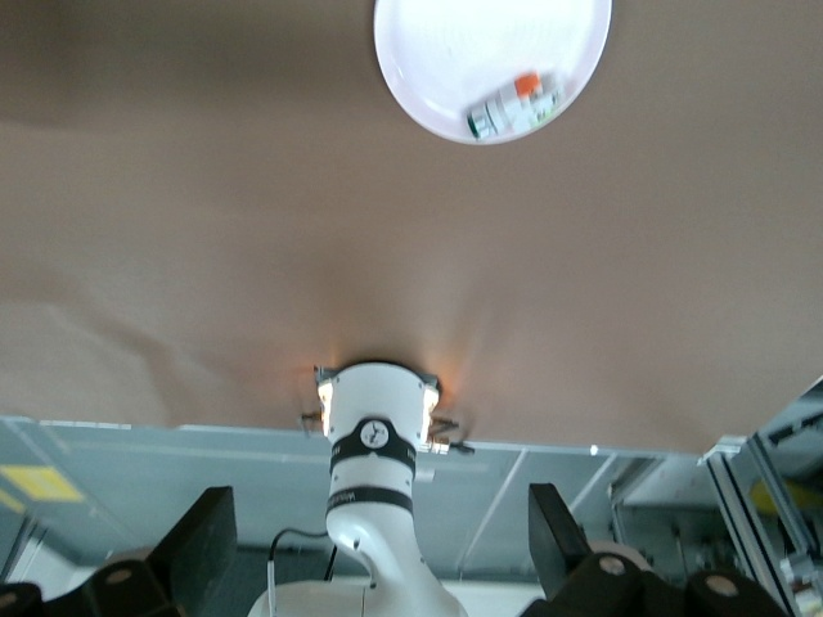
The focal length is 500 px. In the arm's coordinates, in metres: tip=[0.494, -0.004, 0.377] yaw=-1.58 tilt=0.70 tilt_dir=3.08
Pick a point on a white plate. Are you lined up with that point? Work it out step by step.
White plate: at (446, 52)
Where the gripper would land if lowered vertically: (416, 62)
Offset right in the picture ~ 0.025 m
Offset up in the picture ~ 0.008 m
Picture right, in the arm's axes = (cos(yaw), sin(yaw)) = (cos(-1.58), sin(-1.58)) = (-0.009, -1.000)
Picture up, in the arm's axes = (-sin(yaw), cos(yaw)) = (1.000, -0.009)
Move = offset right * picture right + offset up * picture up = 0.025 * (-0.009, -1.000) + 0.008 * (1.000, -0.009) = (0.008, -0.025) m
Goal = tip + move = (0.494, -0.004) + (0.008, -0.025) = (0.502, -0.029) m
Length of the move = sqrt(0.008**2 + (-0.025)**2) = 0.026 m
Lined up (within 0.02 m)? 0.026 >= 0.02, so no
